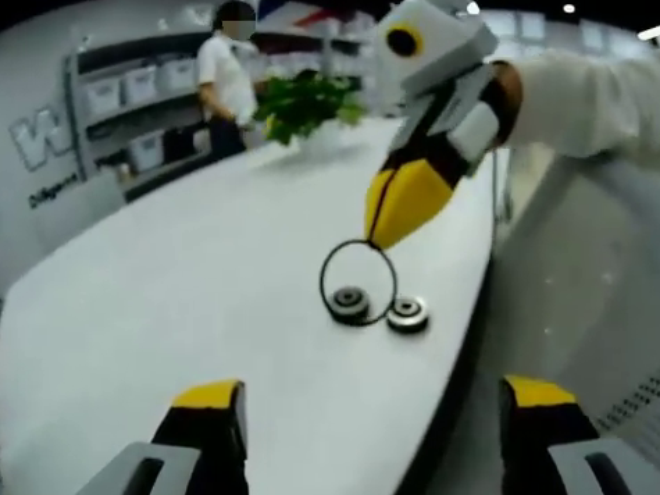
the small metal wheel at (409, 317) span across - 0.038 m
